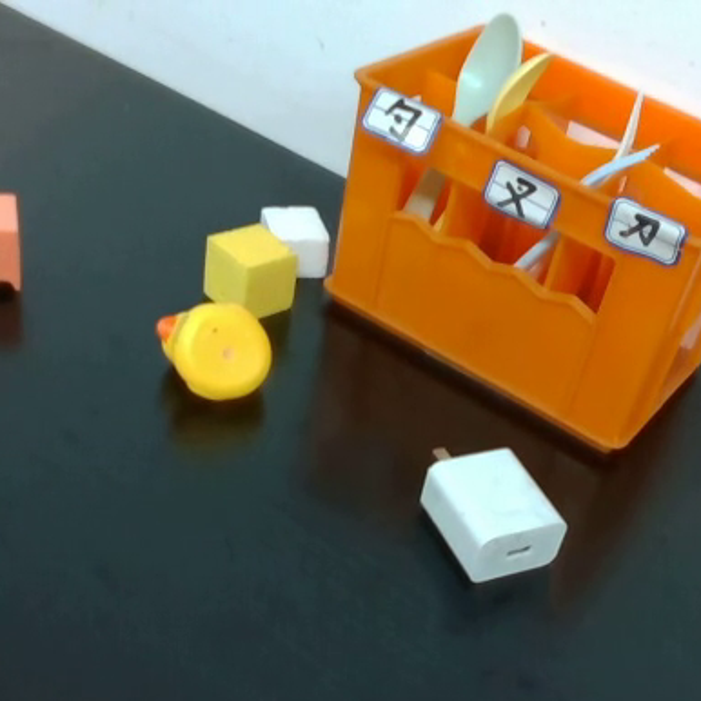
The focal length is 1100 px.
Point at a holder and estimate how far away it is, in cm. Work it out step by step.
Position in the image: (496, 320)
Edges: (452, 368), (602, 75)
Size in pixels = √((602 - 452)² + (368 - 75)²) = 329 px
Physical size ≈ 18.3 cm
Distance from the camera = focal length × physical size / size in pixels = 1100 × 18.3 / 329 = 61.2 cm
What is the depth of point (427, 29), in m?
0.692
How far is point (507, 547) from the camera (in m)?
0.479
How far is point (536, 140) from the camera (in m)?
0.581
